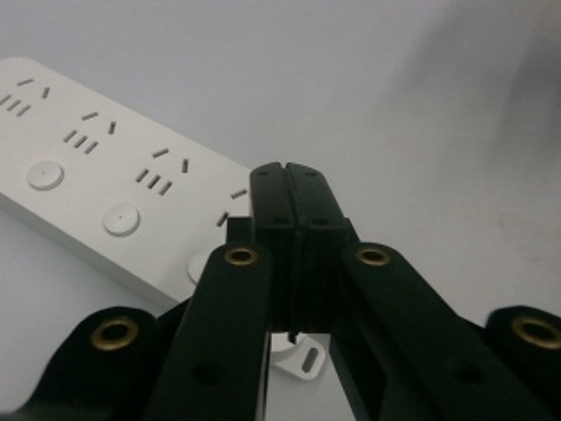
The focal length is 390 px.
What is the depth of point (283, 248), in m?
0.080
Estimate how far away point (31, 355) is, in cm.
16.4
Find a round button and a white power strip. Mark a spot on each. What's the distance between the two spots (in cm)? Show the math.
Round button: pixel (45, 172), depth ~ 17.0 cm
White power strip: pixel (111, 182), depth ~ 17.1 cm
Difference in the image plane ~ 2.9 cm
Depth difference = 17.1 - 17.0 = 0.1 cm
Total distance = sqrt(difference in the image plane**2 + depth difference**2) = sqrt(2.9**2 + 0.1**2) = 2.9 cm
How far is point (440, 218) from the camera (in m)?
0.205
